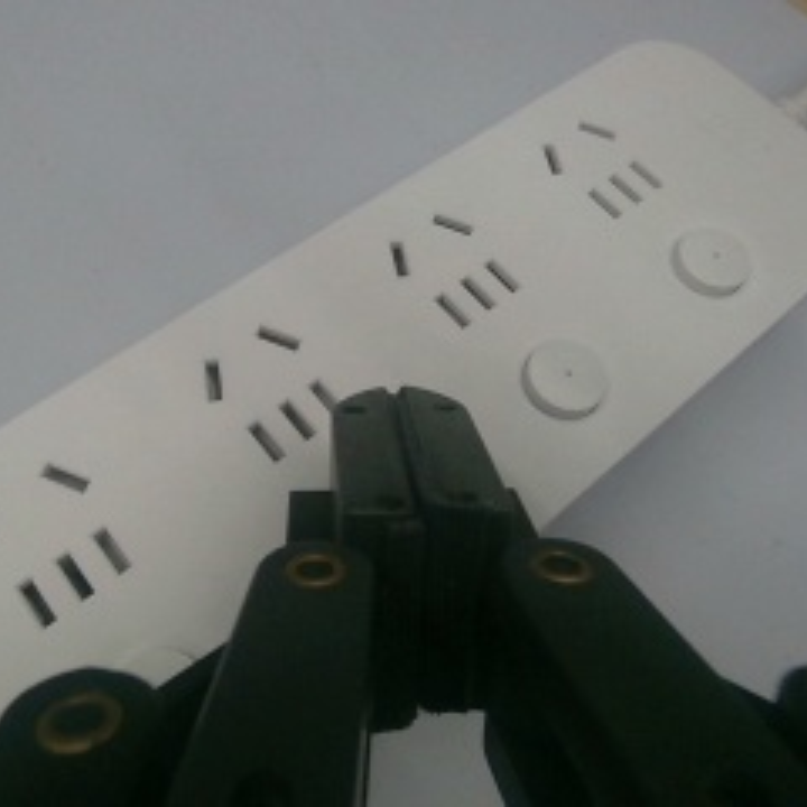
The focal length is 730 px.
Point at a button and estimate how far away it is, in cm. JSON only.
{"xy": [563, 381], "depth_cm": 12.5}
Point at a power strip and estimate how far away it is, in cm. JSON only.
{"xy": [159, 455], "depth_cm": 11.6}
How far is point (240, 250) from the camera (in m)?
0.171
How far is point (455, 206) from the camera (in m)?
0.140
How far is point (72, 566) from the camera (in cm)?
11.0
